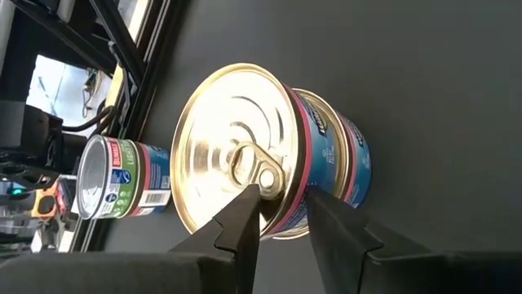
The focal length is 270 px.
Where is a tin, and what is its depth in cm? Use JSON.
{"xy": [115, 171], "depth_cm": 24.9}
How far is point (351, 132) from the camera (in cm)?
14.2
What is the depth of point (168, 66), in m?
0.35
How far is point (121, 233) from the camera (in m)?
0.37
